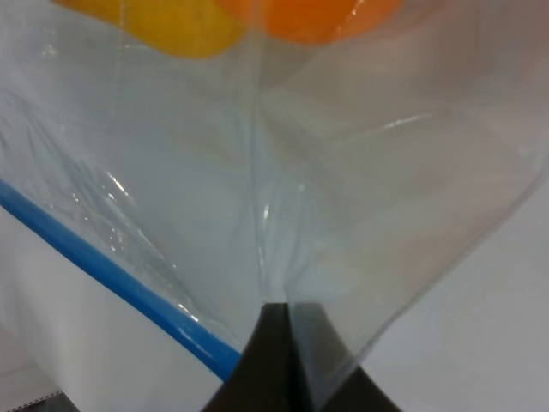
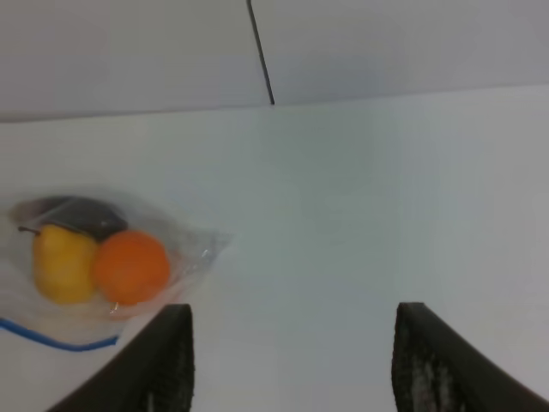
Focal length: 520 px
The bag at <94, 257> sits 518 mm from the camera.
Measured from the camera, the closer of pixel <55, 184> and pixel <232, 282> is pixel <232, 282>.
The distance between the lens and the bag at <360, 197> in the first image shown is 179 mm.
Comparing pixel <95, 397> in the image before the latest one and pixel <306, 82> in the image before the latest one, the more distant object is pixel <95, 397> in the image before the latest one.
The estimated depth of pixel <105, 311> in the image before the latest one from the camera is 369 mm.
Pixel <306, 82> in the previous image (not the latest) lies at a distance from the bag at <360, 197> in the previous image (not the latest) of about 48 mm.
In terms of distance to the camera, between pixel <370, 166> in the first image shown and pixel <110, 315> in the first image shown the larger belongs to pixel <110, 315> in the first image shown.
